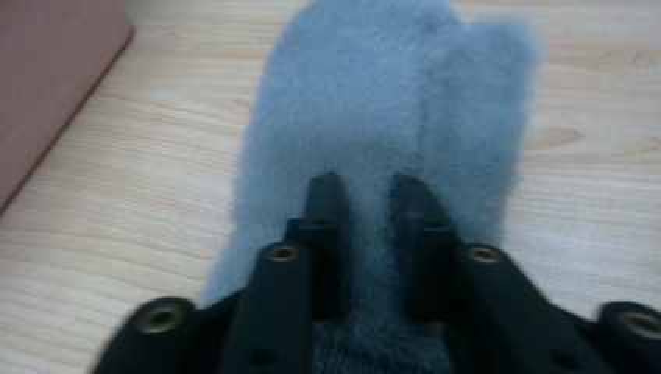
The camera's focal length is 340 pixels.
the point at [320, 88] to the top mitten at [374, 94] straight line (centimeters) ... 2
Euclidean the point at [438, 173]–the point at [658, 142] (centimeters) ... 13
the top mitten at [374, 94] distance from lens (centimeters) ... 12
